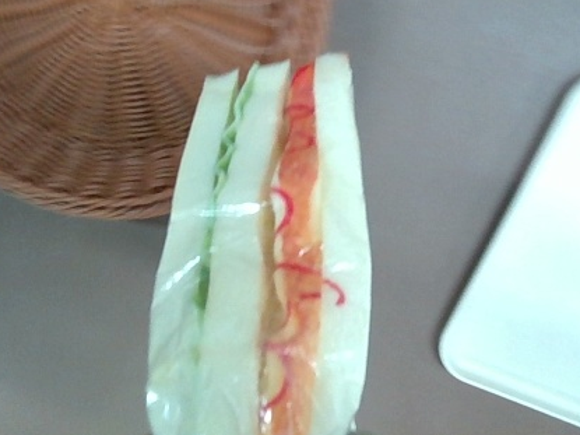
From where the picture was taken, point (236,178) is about 14.6 cm away.
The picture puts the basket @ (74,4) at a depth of 38.0 cm.
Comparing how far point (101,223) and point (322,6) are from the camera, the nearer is point (322,6).
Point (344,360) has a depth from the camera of 12.6 cm.
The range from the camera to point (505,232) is 39.9 cm.
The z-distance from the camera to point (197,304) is 13.2 cm.
